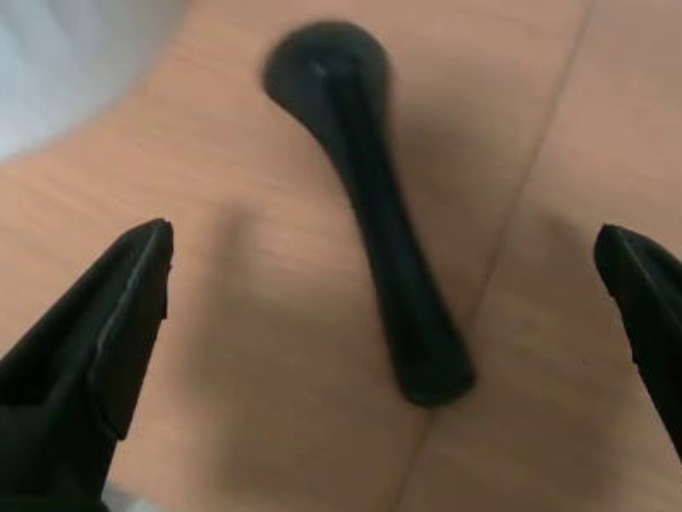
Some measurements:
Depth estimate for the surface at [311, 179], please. around 210 mm
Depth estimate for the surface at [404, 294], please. around 174 mm
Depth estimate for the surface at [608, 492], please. around 159 mm
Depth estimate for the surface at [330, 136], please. around 194 mm
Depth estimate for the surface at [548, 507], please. around 158 mm
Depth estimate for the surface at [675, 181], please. around 209 mm
